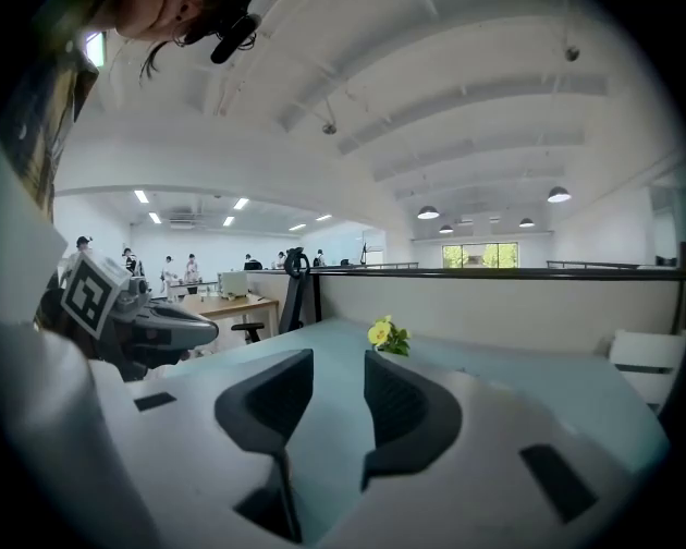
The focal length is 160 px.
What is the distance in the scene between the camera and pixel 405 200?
4815 mm

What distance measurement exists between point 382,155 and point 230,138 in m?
3.148

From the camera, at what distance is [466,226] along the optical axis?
4506 mm

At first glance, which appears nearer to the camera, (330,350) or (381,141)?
(330,350)

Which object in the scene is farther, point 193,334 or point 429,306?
point 429,306

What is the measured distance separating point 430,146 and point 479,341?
13.096 ft

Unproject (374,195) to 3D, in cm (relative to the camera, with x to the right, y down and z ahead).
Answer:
(89.8, -227.3, 439.5)

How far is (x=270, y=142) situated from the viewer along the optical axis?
2.235 meters

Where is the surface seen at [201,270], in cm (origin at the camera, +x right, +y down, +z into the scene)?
(-425.2, -9.9, 403.2)

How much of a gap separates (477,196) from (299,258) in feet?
18.064

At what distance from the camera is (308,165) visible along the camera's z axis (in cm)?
289.3

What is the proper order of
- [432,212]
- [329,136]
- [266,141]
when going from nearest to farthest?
[266,141]
[329,136]
[432,212]

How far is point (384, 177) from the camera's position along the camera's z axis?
3885mm

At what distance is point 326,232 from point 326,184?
239.2 cm

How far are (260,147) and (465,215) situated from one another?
5.844 metres

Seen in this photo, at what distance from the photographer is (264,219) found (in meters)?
5.057

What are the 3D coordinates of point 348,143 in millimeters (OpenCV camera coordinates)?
(135, -2809, 2939)

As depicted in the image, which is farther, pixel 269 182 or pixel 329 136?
pixel 329 136

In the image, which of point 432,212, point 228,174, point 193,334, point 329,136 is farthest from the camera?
point 432,212

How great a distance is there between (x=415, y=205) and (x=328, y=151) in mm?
3324

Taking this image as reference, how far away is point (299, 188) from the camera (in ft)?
9.372

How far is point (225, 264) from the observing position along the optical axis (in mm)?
4530

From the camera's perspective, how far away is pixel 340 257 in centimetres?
526.0
